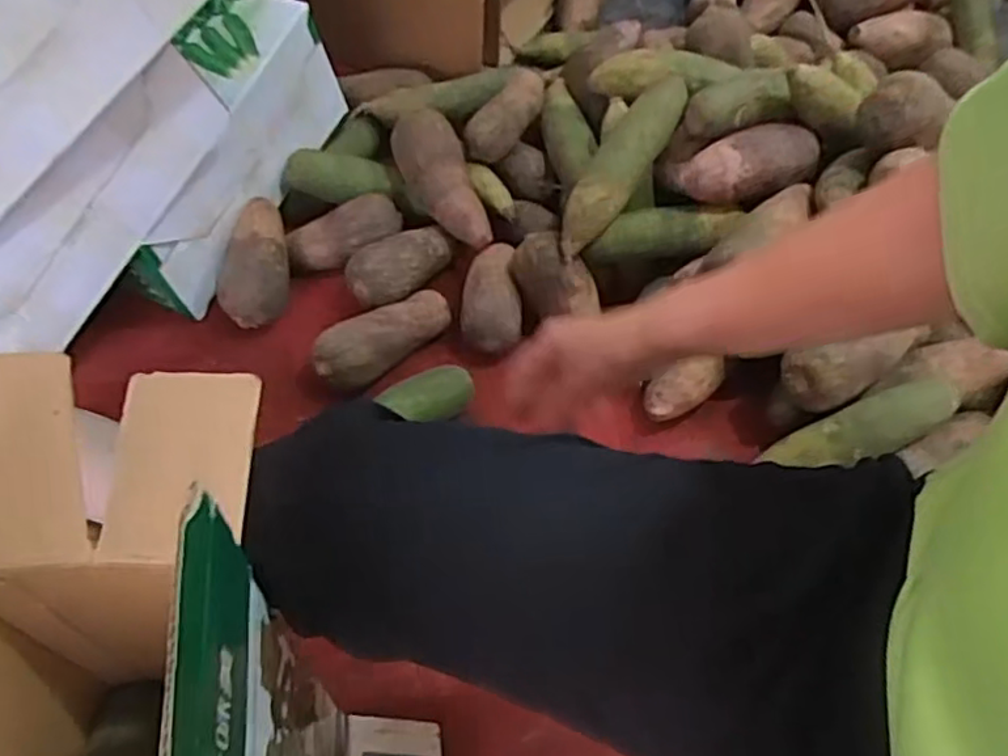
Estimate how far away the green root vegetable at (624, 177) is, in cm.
78.5
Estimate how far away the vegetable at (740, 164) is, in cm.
79.2
